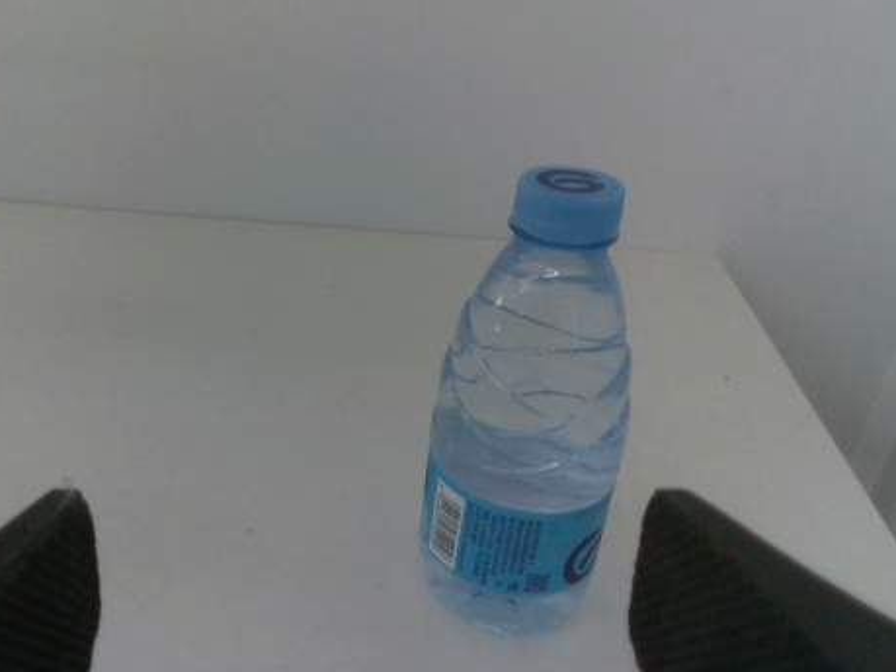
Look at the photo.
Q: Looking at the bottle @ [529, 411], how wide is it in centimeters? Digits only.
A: 6.0
